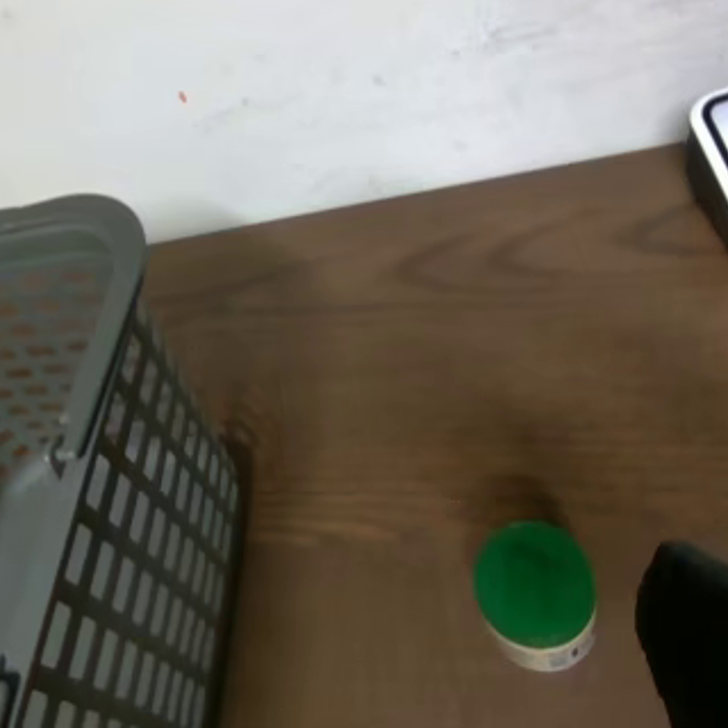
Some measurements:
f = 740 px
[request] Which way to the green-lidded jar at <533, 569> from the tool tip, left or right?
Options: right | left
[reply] right
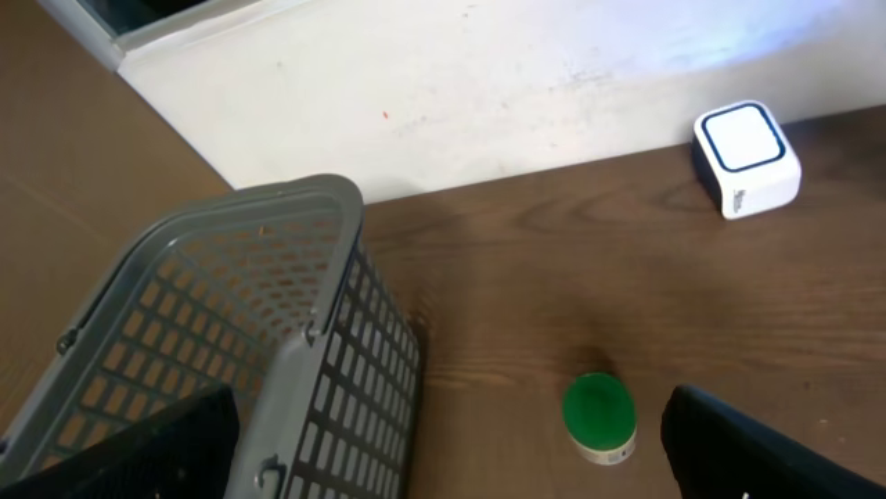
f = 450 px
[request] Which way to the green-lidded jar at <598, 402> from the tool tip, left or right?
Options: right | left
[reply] right
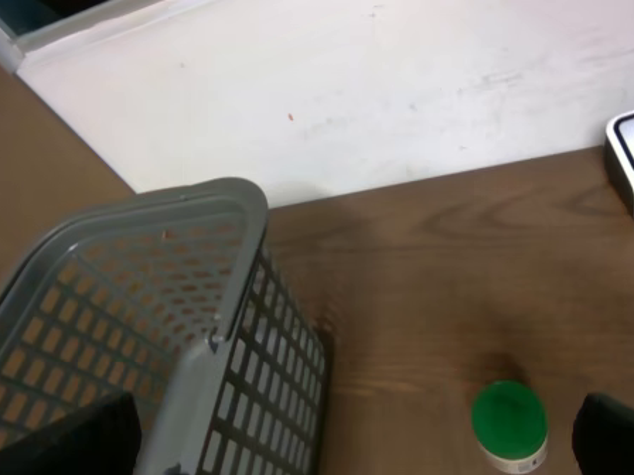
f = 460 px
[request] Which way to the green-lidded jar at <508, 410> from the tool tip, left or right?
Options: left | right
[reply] right
